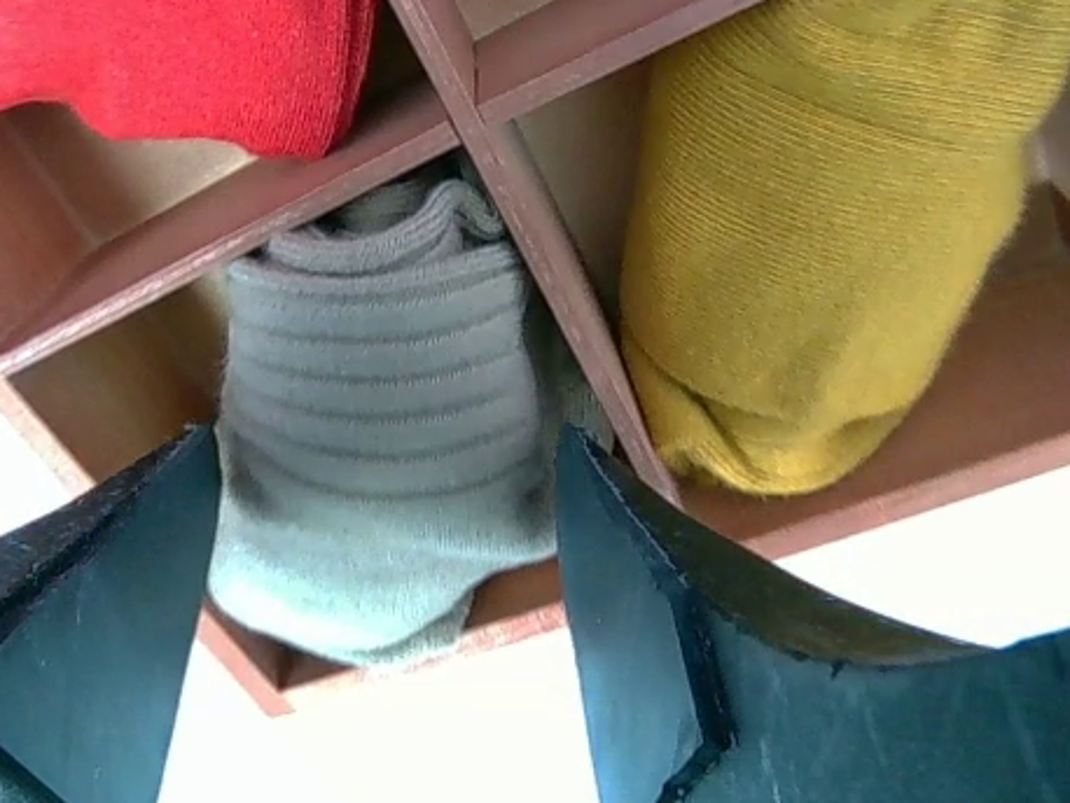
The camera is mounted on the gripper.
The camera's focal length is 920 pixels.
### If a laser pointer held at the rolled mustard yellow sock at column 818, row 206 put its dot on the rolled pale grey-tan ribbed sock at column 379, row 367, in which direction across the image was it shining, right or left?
left

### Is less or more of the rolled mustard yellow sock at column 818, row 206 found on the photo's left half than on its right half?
less

